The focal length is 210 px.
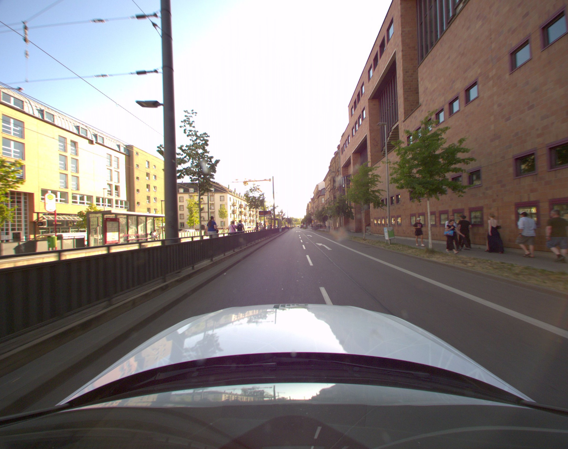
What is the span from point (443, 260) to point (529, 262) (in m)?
2.32

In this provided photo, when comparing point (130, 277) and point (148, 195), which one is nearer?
point (130, 277)

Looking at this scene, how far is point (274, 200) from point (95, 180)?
31.6m

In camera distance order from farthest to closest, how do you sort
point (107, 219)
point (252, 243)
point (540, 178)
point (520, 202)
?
point (107, 219)
point (252, 243)
point (520, 202)
point (540, 178)

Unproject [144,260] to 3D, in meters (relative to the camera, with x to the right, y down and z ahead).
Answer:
(-2.83, 0.72, 4.17)

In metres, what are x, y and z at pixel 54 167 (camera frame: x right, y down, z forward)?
(-34.04, -8.01, 31.03)

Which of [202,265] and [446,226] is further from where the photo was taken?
[446,226]

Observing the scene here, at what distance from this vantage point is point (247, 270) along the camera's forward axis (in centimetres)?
734

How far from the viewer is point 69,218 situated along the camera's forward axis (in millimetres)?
32824

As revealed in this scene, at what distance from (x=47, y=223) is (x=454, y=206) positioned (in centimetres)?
5154

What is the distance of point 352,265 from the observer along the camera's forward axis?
321 inches

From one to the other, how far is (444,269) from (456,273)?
2.14ft

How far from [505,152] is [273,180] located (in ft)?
96.7

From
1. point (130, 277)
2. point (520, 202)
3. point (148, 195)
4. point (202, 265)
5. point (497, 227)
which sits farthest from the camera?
point (148, 195)

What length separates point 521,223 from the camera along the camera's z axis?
8.11 meters

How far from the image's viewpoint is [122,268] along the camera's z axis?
3645 millimetres

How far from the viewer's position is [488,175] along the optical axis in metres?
10.2

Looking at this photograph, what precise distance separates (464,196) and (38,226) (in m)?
47.6

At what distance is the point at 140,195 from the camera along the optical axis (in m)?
46.9

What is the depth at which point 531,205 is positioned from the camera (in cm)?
834

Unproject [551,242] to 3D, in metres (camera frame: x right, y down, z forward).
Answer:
(8.78, 0.64, 7.07)

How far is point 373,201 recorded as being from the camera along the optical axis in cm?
1926

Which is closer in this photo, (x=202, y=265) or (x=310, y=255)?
(x=202, y=265)
